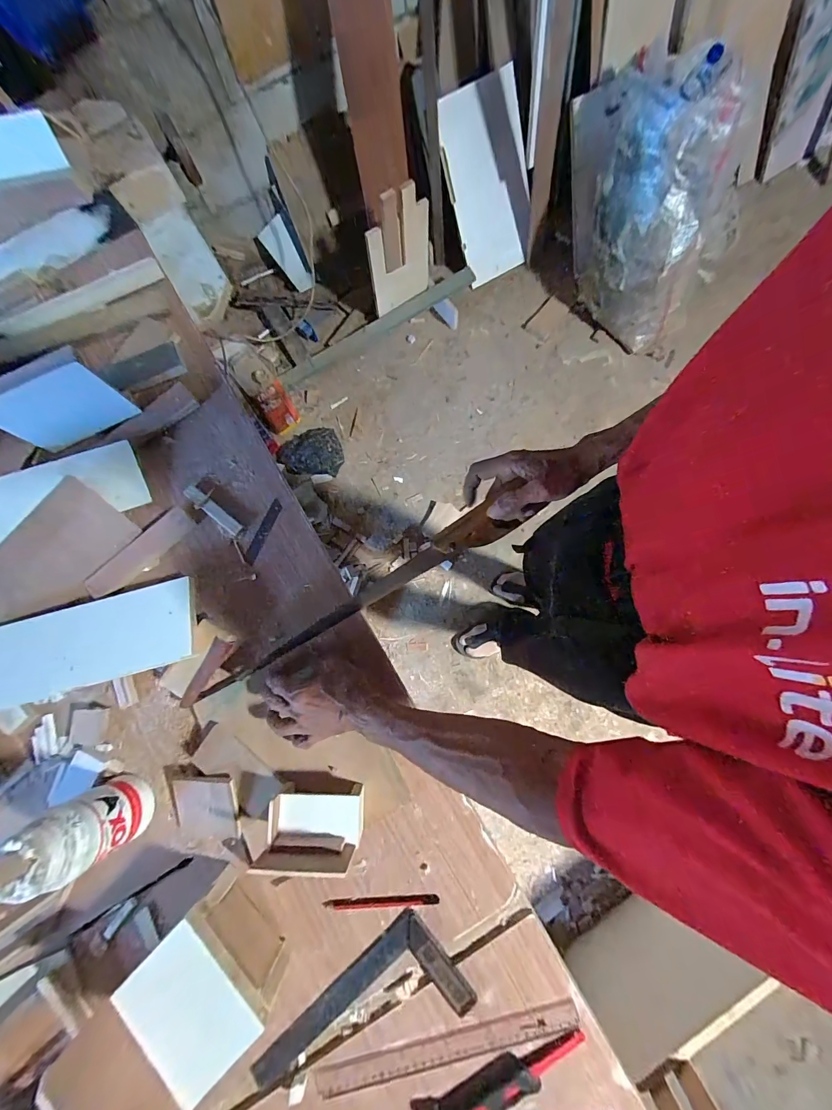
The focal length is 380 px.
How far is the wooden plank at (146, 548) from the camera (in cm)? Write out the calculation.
Edge pixels: (92, 598), (188, 515)
Physical span ≈ 18.7 cm
Span in the image = sqrt((188 - 92)^2 + (598 - 515)^2) = 127 px
Depth = focal length * physical span / span in the image = 380 * 18.7 / 127 = 56.0 cm
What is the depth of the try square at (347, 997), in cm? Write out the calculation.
Edge pixels: (258, 1092), (446, 953)
Physical span ≈ 26.9 cm
Span in the image = sqrt((446 - 258)^2 + (1092 - 953)^2) = 234 px
Depth = focal length * physical span / span in the image = 380 * 26.9 / 234 = 43.7 cm
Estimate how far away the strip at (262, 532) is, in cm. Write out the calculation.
Edge pixels: (279, 499), (245, 563)
Physical span ≈ 10.7 cm
Span in the image = sqrt((279 - 245)^2 + (563 - 499)^2) = 72 px
Depth = focal length * physical span / span in the image = 380 * 10.7 / 72 = 56.5 cm
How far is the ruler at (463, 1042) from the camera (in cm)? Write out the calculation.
Edge pixels: (315, 1085), (578, 1014)
Physical span ≈ 30.9 cm
Span in the image = sqrt((578 - 315)^2 + (1085 - 1014)^2) = 272 px
Depth = focal length * physical span / span in the image = 380 * 30.9 / 272 = 43.2 cm
